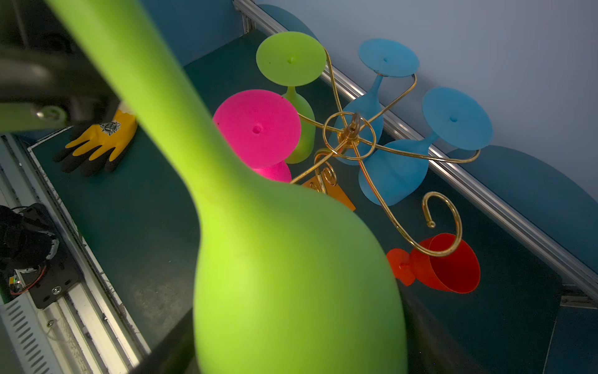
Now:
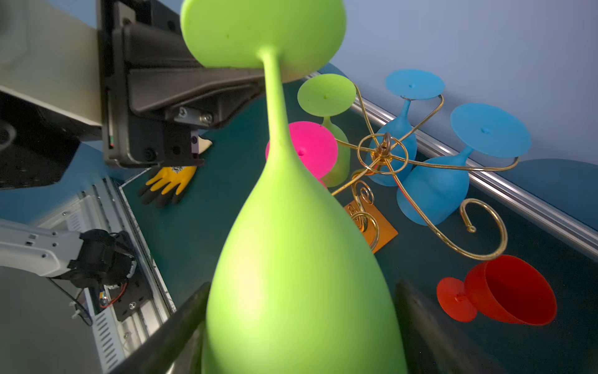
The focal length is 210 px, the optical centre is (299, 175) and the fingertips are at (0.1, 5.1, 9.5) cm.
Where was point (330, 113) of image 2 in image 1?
[296, 83]
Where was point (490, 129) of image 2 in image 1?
[458, 118]
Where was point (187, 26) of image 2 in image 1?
out of view
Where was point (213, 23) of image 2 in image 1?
out of view
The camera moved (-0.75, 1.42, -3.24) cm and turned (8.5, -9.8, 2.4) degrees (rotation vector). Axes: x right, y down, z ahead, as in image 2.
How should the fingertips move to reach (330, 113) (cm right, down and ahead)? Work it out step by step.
Same point in image 1: (296, 83)
Lens distortion: small
Corrected for the turn = (296, 83) rotated by (-8.5, 9.8, -2.4) degrees = (328, 117)
Disparity in y = 117 − 113 = 4 px, too small to triangulate
Depth ≈ 26.3 cm
Right of the camera ≈ 3.9 cm
Down from the camera ≈ -7.2 cm
Offset = (right, down, depth) − fingertips = (3.9, -7.2, 26.3) − (0.1, 5.1, 9.5) = (3.8, -12.3, 16.8) cm
Is that point where the fingertips would close? no
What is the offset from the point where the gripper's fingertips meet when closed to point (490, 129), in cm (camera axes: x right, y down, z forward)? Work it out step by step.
Same point in image 1: (458, 118)
Lens distortion: small
Corrected for the turn = (458, 118) rotated by (-8.5, 9.8, -2.4) degrees = (514, 136)
Disparity in x = 514 − 490 = 24 px
Pixels from centre = 514 − 299 = 215 px
Depth = (focal length × move right − pixels from centre × move ahead) / disparity = (210 × (-0.75) − 215 × (-3.24)) / 24 = (-157.5 − (-696.6)) / 24 = 539.1 / 24 = 22.5 cm
Right of the camera ≈ 20.4 cm
Down from the camera ≈ -4.5 cm
Offset = (right, down, depth) − fingertips = (20.4, -4.5, 22.5) − (0.1, 5.1, 9.5) = (20.3, -9.6, 13.0) cm
Is that point where the fingertips would close? no
